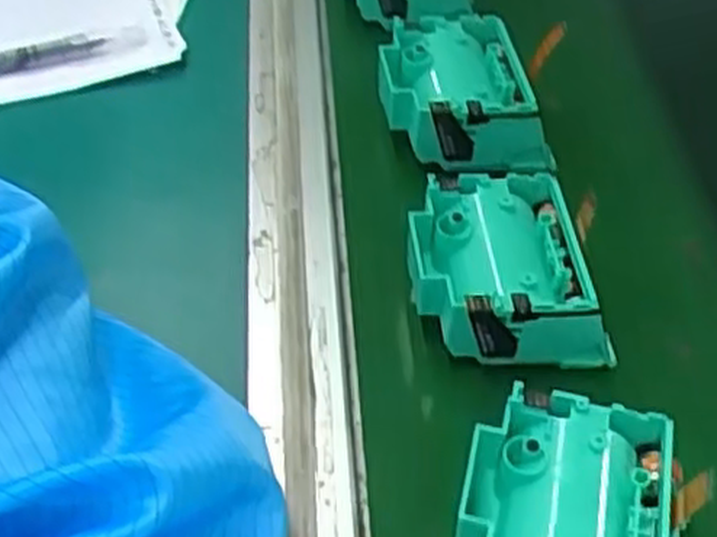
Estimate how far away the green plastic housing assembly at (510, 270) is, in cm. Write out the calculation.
Endpoints: (407, 270), (588, 270)
Actual size ≈ 7.4 cm
Size in the image = 588 − 407 = 181 px
Focal length ≈ 970 px
Depth = focal length × actual size / size in the image = 970 × 7.4 / 181 = 39.7 cm
